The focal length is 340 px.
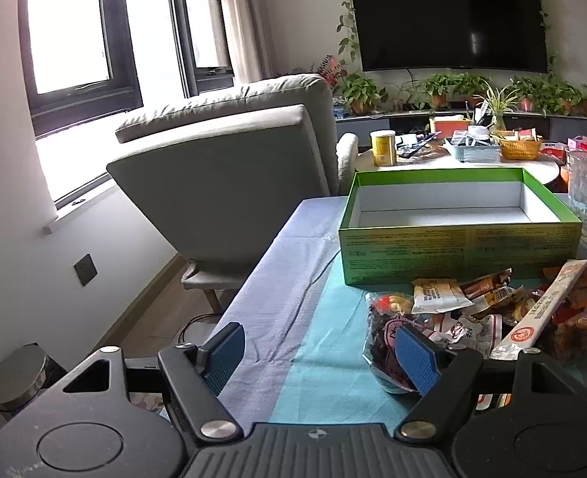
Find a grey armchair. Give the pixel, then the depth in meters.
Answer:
(227, 182), 0.822 meters

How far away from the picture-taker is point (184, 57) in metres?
1.820

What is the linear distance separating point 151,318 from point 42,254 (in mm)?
565

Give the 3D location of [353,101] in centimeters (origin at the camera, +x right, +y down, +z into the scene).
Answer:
(44.7, -105.3, 243.6)

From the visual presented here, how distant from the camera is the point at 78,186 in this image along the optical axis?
1156mm

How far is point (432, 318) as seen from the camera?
0.259 m

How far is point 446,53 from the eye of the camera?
7.249ft

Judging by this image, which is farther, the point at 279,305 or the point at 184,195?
the point at 184,195

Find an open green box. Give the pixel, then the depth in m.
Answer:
[454,250], 0.327 m

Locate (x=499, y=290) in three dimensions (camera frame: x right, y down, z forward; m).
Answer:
(0.187, 0.046, 0.268)

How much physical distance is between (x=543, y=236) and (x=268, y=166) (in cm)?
59.6

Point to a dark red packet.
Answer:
[386, 350]

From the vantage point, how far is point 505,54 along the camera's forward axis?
2.058m

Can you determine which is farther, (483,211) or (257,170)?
(257,170)

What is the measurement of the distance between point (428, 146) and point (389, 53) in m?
1.598

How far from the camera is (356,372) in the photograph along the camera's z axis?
0.863 feet

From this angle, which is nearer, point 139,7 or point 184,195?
point 184,195

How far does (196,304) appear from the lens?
135.0 centimetres

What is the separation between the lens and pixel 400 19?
85.61 inches

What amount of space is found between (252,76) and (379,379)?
2506mm
